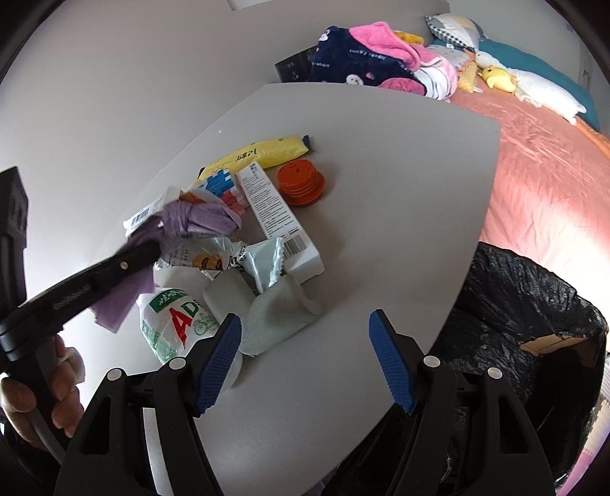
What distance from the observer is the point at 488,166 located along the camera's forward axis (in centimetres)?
17.9

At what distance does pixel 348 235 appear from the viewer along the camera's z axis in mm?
188

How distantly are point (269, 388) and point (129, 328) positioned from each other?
195 millimetres

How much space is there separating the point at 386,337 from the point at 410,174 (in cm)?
17.1

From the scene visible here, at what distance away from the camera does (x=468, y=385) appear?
62mm

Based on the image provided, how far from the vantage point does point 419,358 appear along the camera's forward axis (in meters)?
0.076

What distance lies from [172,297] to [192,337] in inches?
1.61

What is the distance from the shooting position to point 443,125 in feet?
0.726

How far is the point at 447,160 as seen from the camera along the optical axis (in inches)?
7.71

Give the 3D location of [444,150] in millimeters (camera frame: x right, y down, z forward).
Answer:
(151, -115, 203)

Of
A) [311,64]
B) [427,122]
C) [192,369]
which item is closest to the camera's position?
[192,369]

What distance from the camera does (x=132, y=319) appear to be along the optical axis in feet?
0.708

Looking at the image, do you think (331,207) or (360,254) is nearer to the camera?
(360,254)

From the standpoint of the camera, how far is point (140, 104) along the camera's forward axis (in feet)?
0.876

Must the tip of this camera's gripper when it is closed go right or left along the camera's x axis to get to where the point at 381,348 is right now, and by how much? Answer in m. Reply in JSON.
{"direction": "right", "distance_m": 0.032}

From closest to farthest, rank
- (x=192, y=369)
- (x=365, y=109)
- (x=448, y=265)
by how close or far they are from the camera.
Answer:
(x=192, y=369) < (x=448, y=265) < (x=365, y=109)

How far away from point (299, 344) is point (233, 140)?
31.6cm

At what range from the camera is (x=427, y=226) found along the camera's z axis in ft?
0.563

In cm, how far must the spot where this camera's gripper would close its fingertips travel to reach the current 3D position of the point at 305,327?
3.7

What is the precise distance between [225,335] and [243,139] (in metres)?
0.315

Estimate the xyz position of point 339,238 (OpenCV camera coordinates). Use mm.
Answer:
(27, -15, 189)

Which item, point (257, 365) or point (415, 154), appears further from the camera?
point (415, 154)

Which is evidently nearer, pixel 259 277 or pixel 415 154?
pixel 259 277

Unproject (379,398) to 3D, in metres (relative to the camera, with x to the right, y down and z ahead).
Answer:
(0.048, 0.092, 0.126)

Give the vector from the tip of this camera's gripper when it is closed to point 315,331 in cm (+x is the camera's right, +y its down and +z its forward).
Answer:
(0.6, 1.7, 3.1)

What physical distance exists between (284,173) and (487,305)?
1.109 feet

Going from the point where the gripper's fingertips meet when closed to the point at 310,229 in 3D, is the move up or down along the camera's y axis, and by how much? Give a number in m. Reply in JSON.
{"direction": "up", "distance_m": 0.060}
